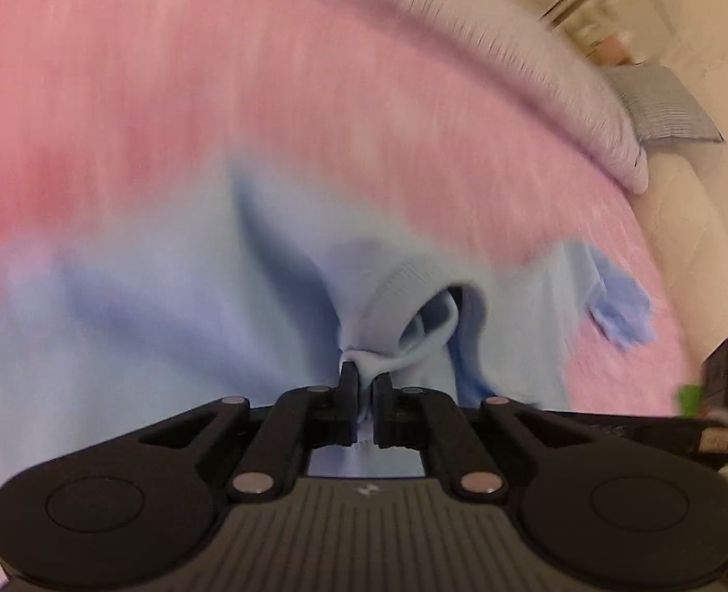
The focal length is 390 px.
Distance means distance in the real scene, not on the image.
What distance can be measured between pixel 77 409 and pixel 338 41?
51.5 cm

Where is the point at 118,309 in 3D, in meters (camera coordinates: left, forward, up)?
(0.126, 0.173, -0.008)

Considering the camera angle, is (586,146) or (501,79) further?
(586,146)

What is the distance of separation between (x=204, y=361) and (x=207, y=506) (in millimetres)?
146

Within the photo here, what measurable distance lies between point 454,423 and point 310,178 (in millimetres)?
272

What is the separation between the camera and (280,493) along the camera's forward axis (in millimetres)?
62

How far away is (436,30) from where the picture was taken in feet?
1.862

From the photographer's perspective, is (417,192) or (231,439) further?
(417,192)

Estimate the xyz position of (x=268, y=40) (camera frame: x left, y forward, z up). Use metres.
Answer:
(0.112, 0.373, 0.294)

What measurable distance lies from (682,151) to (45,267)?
1.463 m

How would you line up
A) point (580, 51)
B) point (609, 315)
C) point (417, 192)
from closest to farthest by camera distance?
1. point (417, 192)
2. point (609, 315)
3. point (580, 51)

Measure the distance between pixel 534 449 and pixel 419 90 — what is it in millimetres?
544

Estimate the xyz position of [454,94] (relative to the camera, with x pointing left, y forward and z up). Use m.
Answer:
(-0.149, 0.569, 0.329)

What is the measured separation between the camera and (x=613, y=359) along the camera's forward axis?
0.479 m

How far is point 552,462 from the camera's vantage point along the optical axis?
6.4cm

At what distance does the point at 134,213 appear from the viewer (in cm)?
21.3

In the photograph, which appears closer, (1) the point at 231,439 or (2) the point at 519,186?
(1) the point at 231,439

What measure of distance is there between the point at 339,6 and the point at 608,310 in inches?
25.08

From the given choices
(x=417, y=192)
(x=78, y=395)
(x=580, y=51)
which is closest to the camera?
(x=78, y=395)

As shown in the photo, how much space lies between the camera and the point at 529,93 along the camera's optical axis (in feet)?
2.255

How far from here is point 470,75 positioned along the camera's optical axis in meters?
0.655

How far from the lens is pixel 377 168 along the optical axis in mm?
373

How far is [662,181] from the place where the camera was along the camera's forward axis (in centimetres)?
93.0
